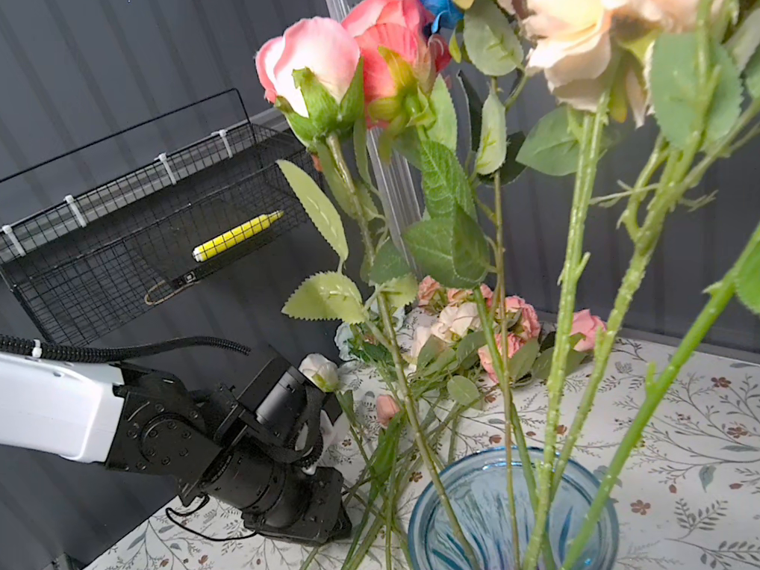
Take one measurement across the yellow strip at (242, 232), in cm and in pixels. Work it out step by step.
True size: about 12.4 cm
Opposite edges: (193, 257), (283, 212)
Size in the image = sqrt((283 - 193)^2 + (257 - 212)^2) = 101 px
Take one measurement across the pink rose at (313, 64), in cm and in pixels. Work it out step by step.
True size: about 5.6 cm
Opposite edges: (264, 93), (353, 41)
Size in the image = sqrt((353 - 264)^2 + (93 - 41)^2) = 103 px
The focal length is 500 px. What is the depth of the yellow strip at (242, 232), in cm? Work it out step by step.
Depth = focal length * true size / size in the image = 500 * 12.4 / 101 = 61.4 cm
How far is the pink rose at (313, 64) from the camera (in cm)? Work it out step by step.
Depth = focal length * true size / size in the image = 500 * 5.6 / 103 = 27.2 cm
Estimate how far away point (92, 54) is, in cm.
60.5
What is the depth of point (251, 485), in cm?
42.5
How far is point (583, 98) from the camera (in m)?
0.212
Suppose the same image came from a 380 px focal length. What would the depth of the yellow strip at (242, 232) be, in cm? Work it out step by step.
Depth = focal length * true size / size in the image = 380 * 12.4 / 101 = 46.7 cm
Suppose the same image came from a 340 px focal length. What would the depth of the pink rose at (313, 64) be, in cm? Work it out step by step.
Depth = focal length * true size / size in the image = 340 * 5.6 / 103 = 18.5 cm
